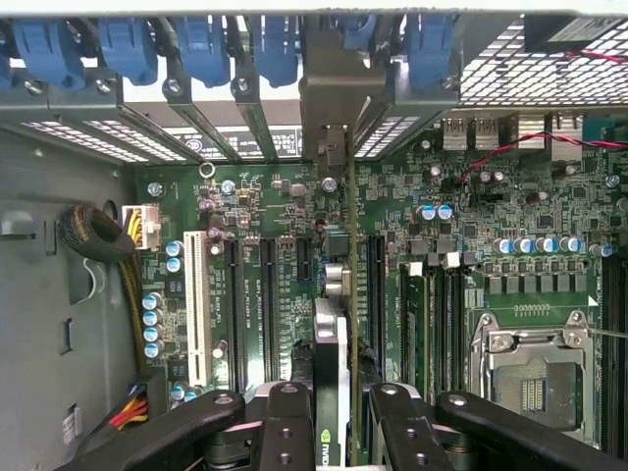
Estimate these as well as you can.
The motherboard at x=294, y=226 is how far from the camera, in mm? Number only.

225

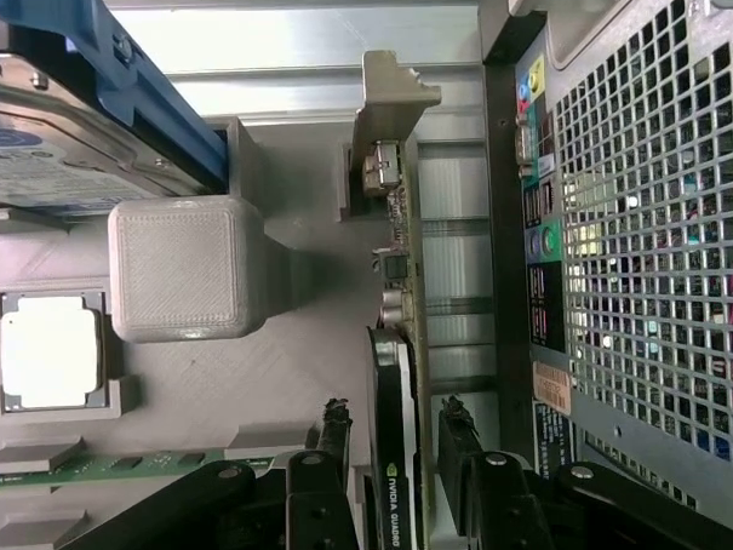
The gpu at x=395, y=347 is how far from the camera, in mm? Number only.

161

